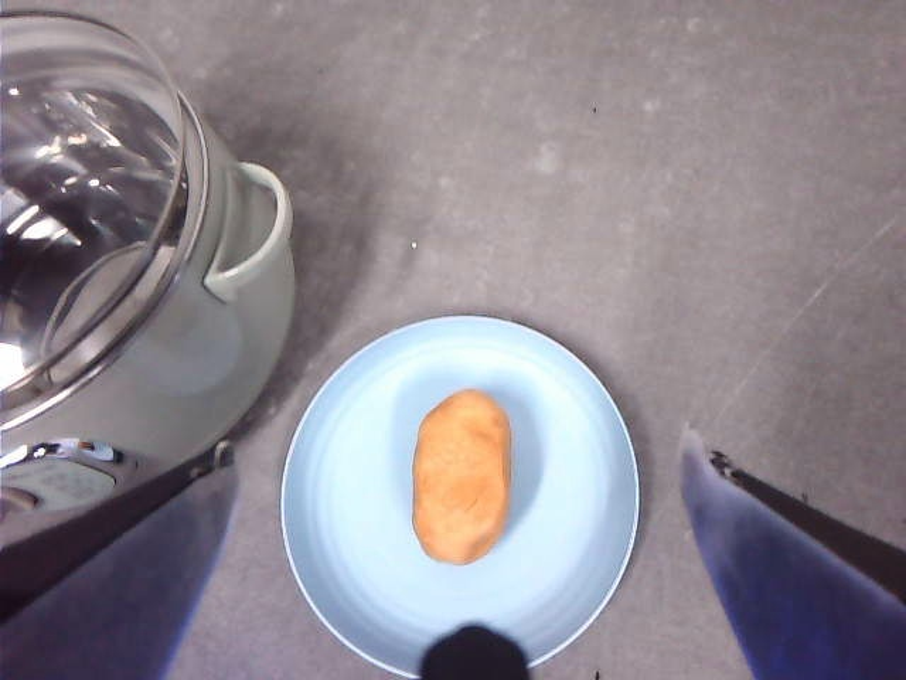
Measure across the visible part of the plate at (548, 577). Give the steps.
Actual size ≈ 17.5 cm
Edge pixels: (442, 318), (471, 622)
Size in pixels = √((471 − 442)² + (622 − 318)²) = 305 px
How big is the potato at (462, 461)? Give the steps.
Actual size ≈ 8.8 cm
Edge pixels: (462, 391), (462, 563)
Size in pixels = 563 − 391 = 172 px
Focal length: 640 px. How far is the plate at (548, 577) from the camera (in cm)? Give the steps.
Distance = focal length × actual size ÷ size in pixels = 640 × 17.5 ÷ 305 = 36.7 cm
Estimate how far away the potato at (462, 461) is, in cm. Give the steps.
Distance = focal length × actual size ÷ size in pixels = 640 × 8.8 ÷ 172 = 32.7 cm
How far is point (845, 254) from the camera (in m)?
0.406
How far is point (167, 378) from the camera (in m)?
0.322
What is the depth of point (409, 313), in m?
0.429
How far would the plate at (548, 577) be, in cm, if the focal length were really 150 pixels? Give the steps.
Distance = focal length × actual size ÷ size in pixels = 150 × 17.5 ÷ 305 = 8.6 cm
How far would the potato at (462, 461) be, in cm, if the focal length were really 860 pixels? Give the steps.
Distance = focal length × actual size ÷ size in pixels = 860 × 8.8 ÷ 172 = 44.0 cm
